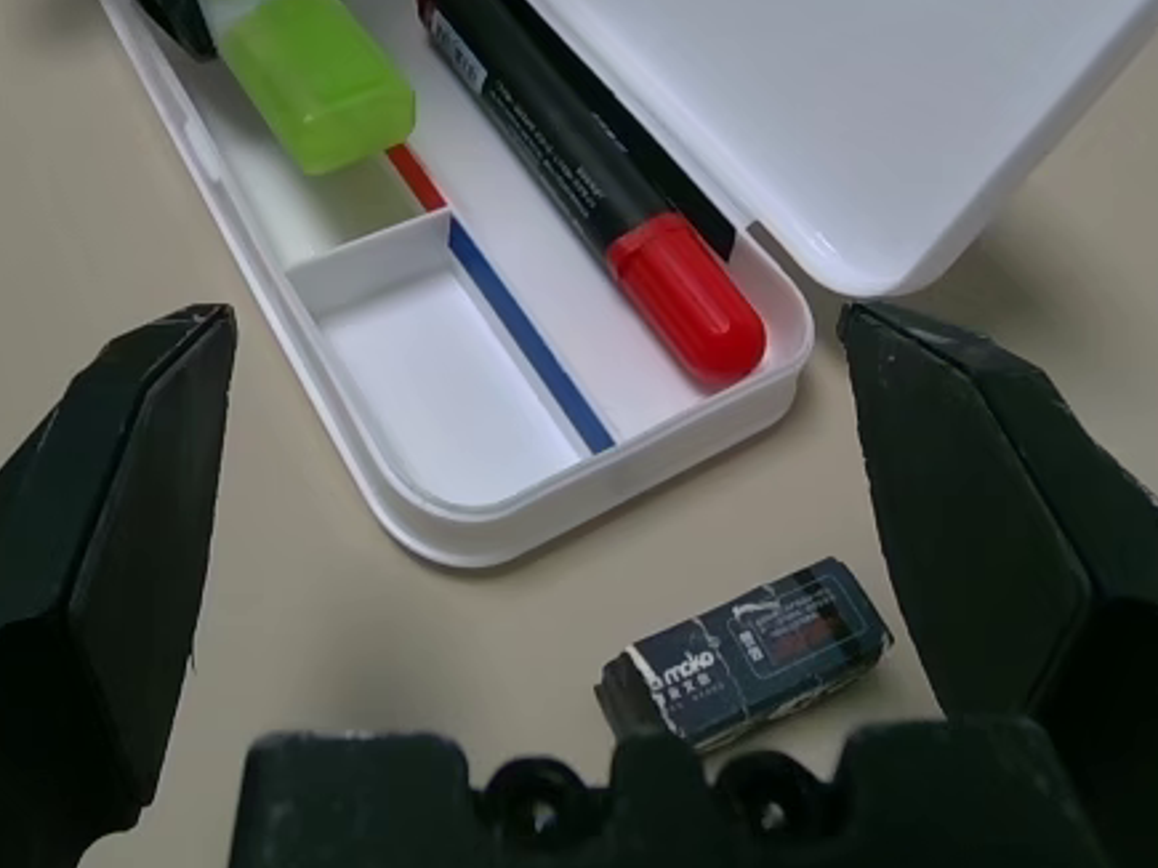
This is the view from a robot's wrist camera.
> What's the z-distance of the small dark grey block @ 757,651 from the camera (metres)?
It's 0.15 m away.
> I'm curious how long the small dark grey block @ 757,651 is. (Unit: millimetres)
43 mm or so.
